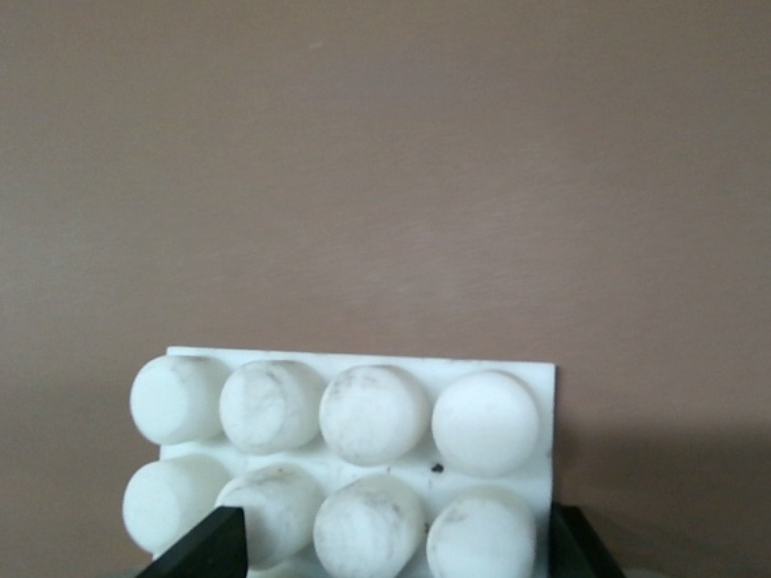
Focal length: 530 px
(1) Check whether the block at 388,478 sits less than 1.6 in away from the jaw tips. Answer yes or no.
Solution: yes
